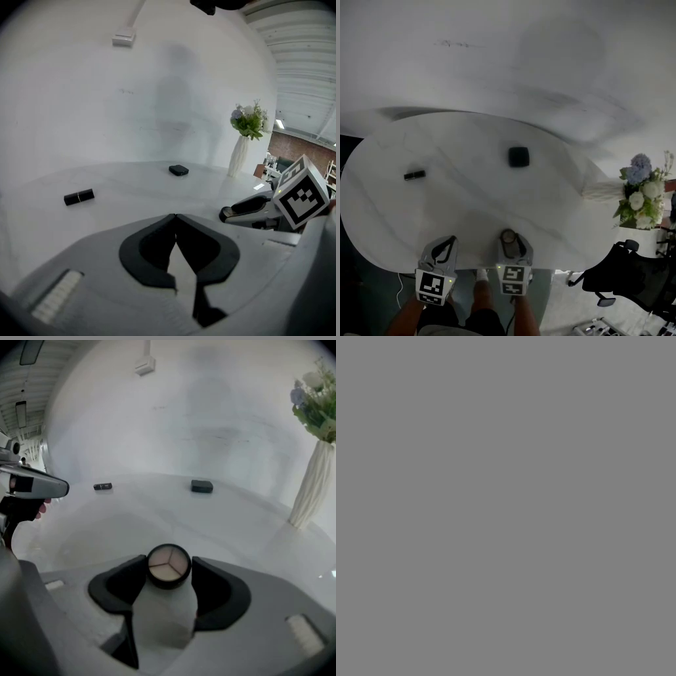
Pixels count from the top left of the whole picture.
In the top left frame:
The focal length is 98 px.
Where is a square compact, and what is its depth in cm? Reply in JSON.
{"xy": [179, 171], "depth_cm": 39.3}
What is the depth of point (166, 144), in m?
0.504
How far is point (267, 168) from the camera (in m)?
2.522
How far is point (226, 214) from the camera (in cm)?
20.1
